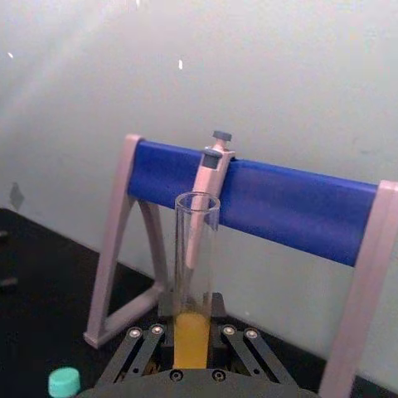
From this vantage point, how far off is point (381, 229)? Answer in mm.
257 millimeters.
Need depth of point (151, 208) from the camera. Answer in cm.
44.6 centimeters.
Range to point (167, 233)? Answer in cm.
55.1 centimeters.
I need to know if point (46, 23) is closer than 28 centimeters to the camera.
No.
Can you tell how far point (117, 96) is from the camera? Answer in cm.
53.2 centimeters.
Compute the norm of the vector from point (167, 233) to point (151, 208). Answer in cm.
11.5 centimeters.
